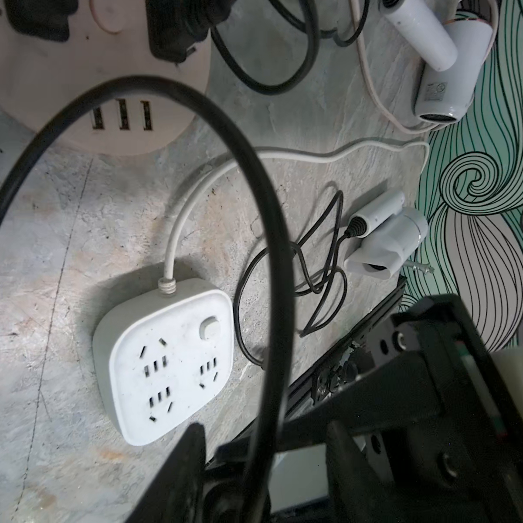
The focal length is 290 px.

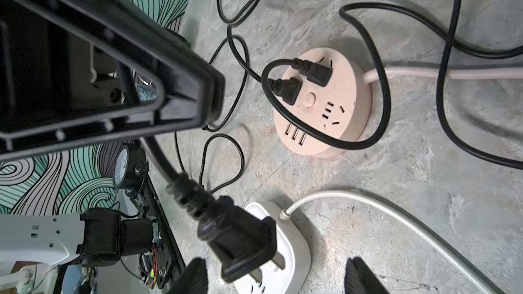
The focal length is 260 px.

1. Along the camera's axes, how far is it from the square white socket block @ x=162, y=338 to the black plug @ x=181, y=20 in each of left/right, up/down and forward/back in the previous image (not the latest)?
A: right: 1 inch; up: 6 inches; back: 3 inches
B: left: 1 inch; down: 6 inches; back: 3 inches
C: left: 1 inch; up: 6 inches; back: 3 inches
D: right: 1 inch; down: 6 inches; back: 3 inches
A: right: 1 inch; up: 6 inches; back: 3 inches
